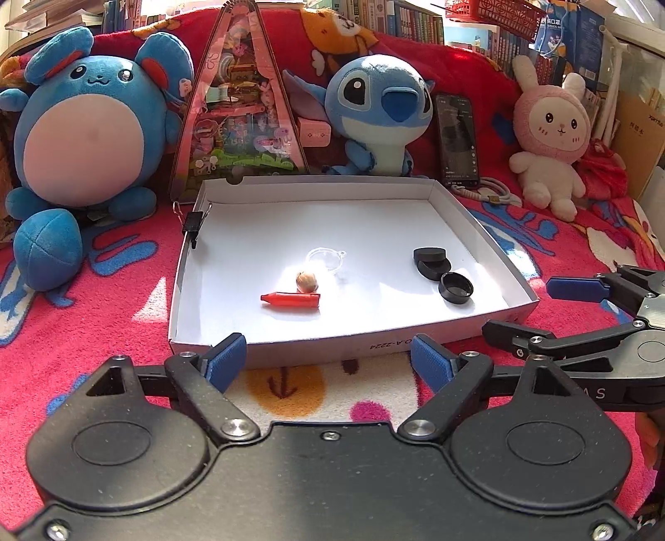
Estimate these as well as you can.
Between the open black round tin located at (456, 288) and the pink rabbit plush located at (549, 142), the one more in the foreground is the open black round tin.
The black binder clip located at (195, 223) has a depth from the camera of 10.2 in.
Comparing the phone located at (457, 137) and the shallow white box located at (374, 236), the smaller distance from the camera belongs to the shallow white box.
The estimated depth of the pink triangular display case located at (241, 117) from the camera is 12.6 in.
